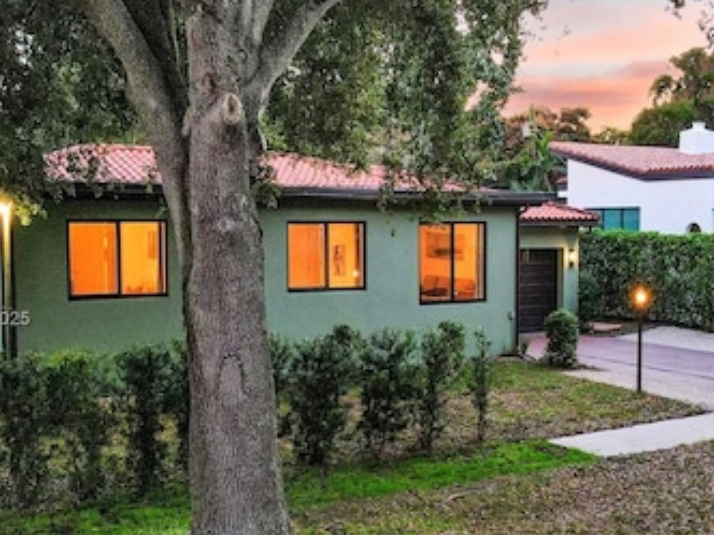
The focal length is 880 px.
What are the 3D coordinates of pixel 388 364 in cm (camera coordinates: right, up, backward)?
(31, -96, -866)

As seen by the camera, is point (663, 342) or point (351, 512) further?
point (663, 342)

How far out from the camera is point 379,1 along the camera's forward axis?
28.5 ft

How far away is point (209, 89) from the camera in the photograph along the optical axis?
5.26 metres

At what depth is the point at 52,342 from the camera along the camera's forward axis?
12836mm

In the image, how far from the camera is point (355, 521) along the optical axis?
6.79m

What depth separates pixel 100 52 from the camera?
855 cm

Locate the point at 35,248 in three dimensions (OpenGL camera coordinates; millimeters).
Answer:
(-4392, 246, -12687)

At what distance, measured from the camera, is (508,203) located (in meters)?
15.7

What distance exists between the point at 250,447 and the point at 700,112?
44.6m

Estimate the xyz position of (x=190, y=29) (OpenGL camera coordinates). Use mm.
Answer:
(-945, 1368, -5296)

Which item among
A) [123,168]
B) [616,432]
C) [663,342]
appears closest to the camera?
[616,432]

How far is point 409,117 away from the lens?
10014 millimetres

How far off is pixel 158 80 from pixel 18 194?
4.55m

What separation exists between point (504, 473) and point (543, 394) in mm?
4322

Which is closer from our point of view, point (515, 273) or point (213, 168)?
point (213, 168)

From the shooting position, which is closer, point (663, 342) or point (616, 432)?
point (616, 432)

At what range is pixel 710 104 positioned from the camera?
4417 cm

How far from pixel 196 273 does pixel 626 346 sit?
14.0m

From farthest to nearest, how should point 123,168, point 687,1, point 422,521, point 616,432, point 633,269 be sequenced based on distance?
point 633,269
point 123,168
point 616,432
point 687,1
point 422,521

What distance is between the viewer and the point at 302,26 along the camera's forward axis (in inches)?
237

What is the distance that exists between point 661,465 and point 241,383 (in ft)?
16.2

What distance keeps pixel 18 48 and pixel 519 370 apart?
9.16 metres
